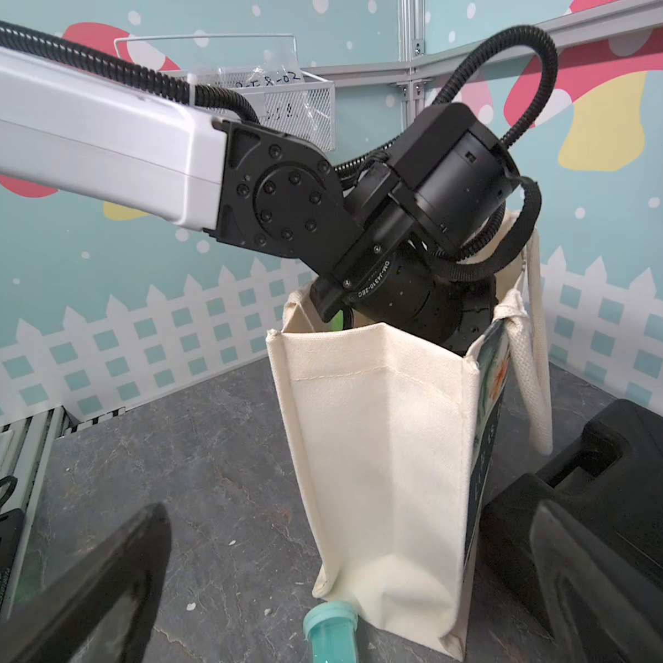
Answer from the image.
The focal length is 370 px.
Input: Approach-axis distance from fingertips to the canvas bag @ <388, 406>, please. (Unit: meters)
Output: Around 0.123 m forward.
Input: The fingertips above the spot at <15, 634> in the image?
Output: Yes.
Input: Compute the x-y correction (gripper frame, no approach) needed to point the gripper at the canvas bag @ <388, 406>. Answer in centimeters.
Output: Shift 2.1 cm right and 6.0 cm down.
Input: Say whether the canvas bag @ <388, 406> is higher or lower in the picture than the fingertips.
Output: The canvas bag @ <388, 406> is higher in the picture.
